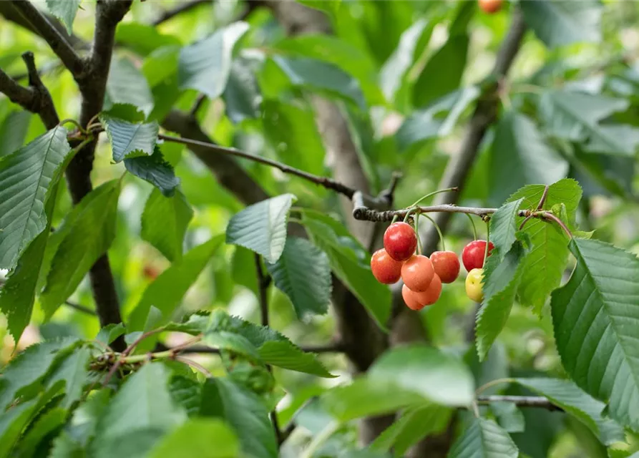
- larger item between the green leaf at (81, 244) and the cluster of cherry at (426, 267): the green leaf
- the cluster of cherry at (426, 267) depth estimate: 0.486m
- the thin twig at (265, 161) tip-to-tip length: 0.117m
